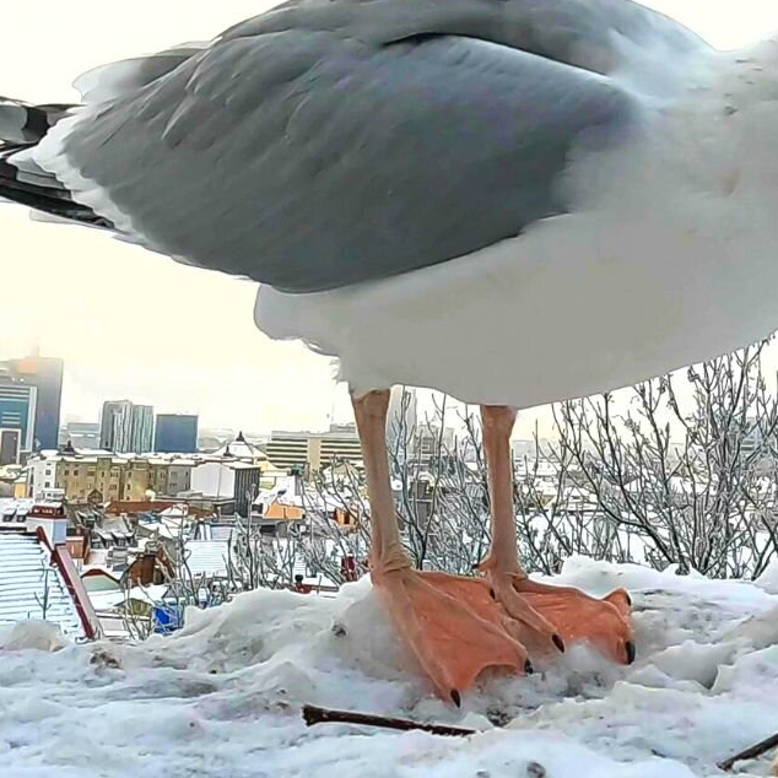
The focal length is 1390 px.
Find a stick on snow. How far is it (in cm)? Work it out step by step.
Location: (377, 722)
Opposite edges: (303, 712), (473, 733)
Size in pixels = sqrt((473 - 303)^2 + (733 - 712)^2) = 171 px
Physical size: about 7.2 cm
Depth = focal length * physical size / size in pixels = 1390 * 7.2 / 171 = 58.5 cm
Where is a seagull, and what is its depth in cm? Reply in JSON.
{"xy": [507, 220], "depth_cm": 61.4}
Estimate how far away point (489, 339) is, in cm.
62.4
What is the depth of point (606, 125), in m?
0.616
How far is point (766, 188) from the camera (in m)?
0.602
